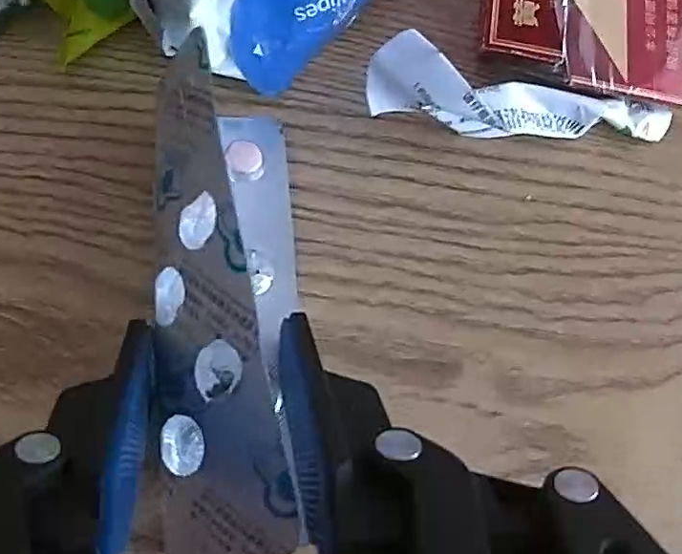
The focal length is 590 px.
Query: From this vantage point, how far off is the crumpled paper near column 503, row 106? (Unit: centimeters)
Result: 15.7
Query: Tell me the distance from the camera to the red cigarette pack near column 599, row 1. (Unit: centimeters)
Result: 16.1
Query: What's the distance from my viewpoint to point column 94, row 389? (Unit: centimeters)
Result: 8.8
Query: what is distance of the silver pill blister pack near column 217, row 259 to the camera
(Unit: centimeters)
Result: 10.9
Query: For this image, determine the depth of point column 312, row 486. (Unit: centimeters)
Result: 8.0
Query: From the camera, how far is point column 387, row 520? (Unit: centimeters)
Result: 7.3
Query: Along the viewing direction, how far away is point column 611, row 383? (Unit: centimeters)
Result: 14.8
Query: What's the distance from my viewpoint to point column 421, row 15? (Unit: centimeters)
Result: 19.4
